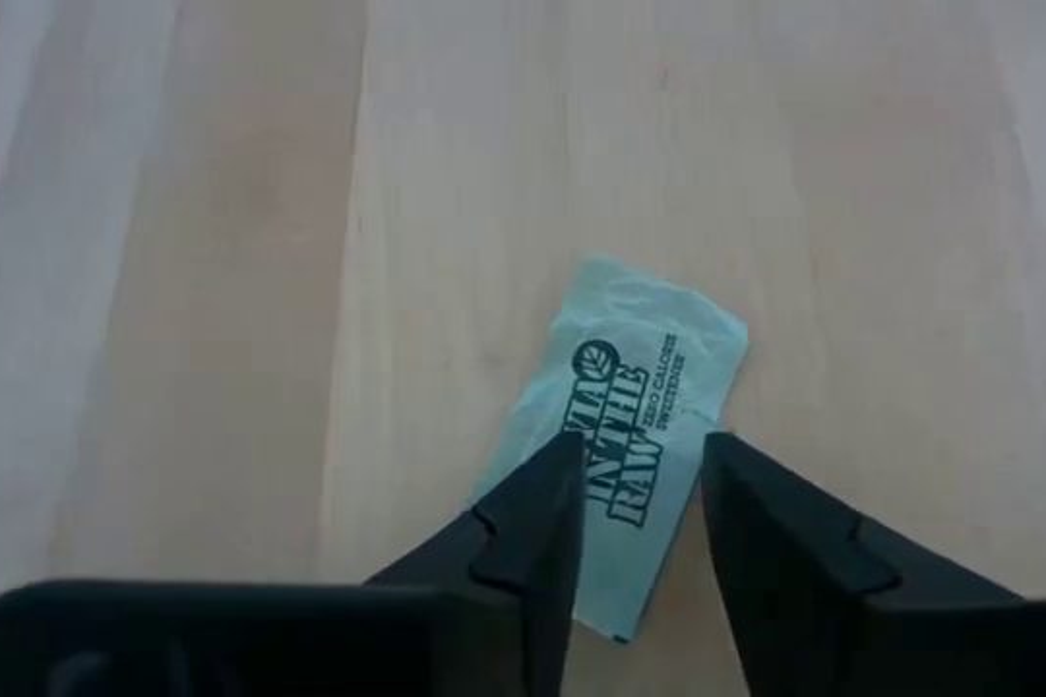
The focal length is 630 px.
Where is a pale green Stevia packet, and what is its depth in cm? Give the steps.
Pixel: (646, 347)
Endpoints: (513, 408), (694, 481)
Apparent size = sqrt((694 - 513)**2 + (481 - 408)**2) = 195 px
Physical size ~ 3.2 cm
Depth = focal length * physical size / apparent size = 630 * 3.2 / 195 = 10.3 cm
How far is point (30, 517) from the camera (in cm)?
10.3
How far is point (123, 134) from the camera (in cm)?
12.3
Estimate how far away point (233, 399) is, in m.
0.11
